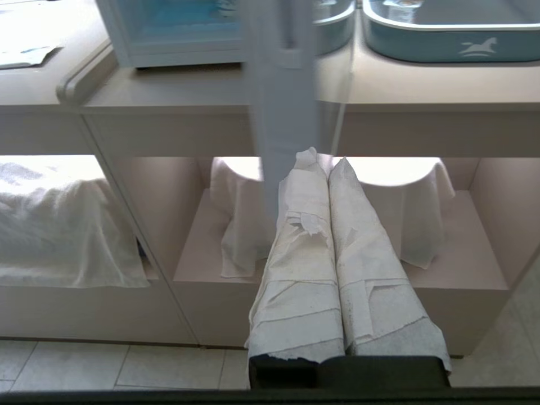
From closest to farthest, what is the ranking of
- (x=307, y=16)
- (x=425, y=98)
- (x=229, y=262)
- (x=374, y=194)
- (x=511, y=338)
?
(x=307, y=16) < (x=425, y=98) < (x=374, y=194) < (x=229, y=262) < (x=511, y=338)

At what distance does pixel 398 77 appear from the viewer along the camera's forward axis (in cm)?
57.0

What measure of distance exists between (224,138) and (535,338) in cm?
121.5

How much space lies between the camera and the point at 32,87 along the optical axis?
0.636m

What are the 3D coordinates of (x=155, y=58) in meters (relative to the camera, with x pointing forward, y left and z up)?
(0.621, 0.190, 0.241)

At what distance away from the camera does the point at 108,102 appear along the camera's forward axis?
0.583 metres

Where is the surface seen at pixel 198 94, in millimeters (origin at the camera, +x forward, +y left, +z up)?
(577, 110, 169)

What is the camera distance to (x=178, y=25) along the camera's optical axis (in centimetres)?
64.7

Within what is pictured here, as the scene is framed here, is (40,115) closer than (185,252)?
Yes

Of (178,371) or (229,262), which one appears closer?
(229,262)

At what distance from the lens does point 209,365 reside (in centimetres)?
117.2

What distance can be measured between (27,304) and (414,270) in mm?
1085

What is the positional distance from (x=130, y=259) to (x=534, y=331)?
4.194ft

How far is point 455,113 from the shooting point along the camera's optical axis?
51.5 centimetres

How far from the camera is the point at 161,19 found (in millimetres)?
665

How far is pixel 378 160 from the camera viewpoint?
2.602 feet

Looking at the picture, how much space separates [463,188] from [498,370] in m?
0.581

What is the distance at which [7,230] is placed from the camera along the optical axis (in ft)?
3.214

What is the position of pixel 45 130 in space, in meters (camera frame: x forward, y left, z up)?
(0.630, 0.373, 0.119)

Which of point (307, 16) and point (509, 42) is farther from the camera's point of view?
point (509, 42)

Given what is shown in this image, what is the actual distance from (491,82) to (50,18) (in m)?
0.996

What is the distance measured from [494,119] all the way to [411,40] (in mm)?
189

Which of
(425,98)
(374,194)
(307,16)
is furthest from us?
(374,194)
